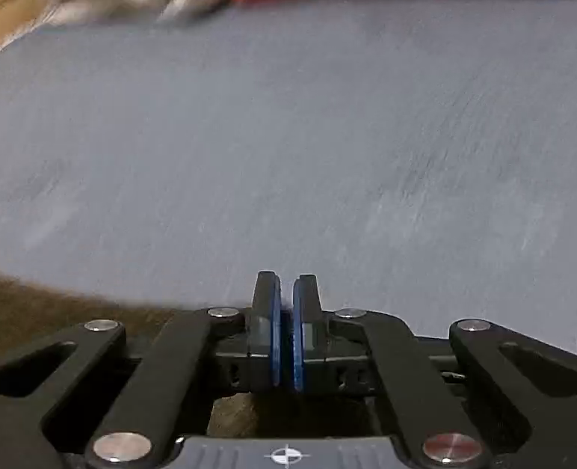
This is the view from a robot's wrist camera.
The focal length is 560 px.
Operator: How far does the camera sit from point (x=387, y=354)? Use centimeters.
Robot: 8.9 centimetres
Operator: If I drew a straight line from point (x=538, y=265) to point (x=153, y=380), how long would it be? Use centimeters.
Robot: 28.4 centimetres
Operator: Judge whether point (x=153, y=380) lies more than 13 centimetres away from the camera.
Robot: no
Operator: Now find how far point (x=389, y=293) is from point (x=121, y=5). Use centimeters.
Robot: 88.0 centimetres
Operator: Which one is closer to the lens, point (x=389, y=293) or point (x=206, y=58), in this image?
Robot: point (x=389, y=293)
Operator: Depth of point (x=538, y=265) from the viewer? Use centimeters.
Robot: 30.7 centimetres
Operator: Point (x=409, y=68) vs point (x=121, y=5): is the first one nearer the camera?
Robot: yes
